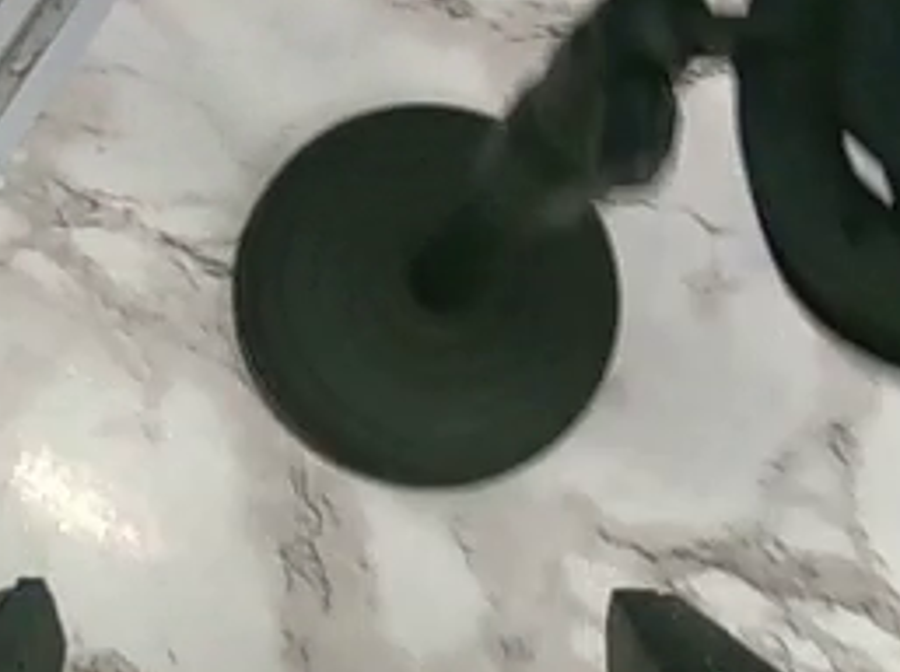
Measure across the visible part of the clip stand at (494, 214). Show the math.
Physical size ≈ 9.5 cm
Edge pixels: (439, 105), (590, 401)
Size in the image = √((590 − 439)² + (401 − 105)²) = 332 px
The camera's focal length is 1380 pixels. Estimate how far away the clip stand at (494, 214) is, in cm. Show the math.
Depth = focal length × physical size ÷ size in the image = 1380 × 9.5 ÷ 332 = 39.5 cm
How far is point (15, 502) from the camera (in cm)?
37.8
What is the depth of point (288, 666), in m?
0.38
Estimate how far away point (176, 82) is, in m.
0.39
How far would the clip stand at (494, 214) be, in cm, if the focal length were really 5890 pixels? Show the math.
Depth = focal length × physical size ÷ size in the image = 5890 × 9.5 ÷ 332 = 168.5 cm
